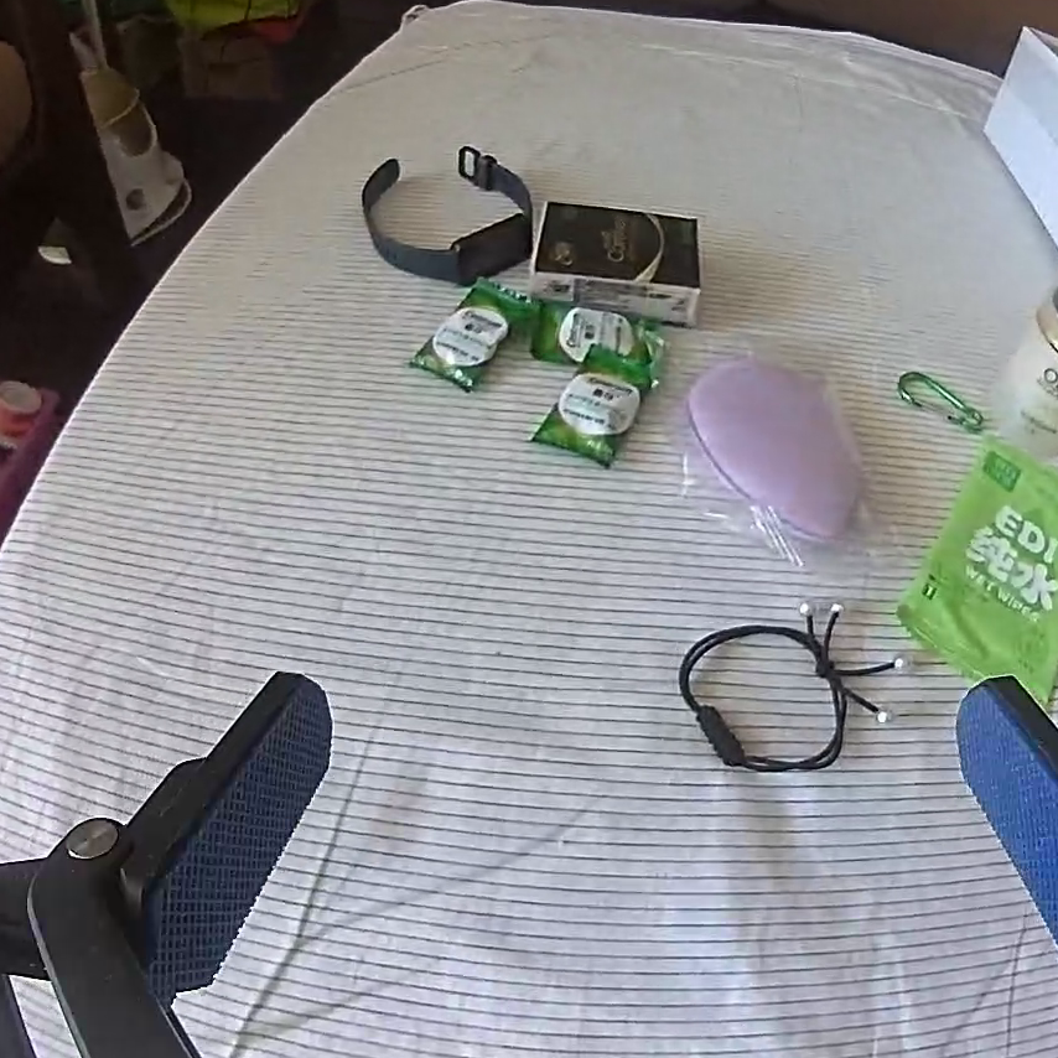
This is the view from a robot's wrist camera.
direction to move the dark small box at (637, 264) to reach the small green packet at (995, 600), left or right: right
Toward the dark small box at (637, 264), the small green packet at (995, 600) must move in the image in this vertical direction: up.
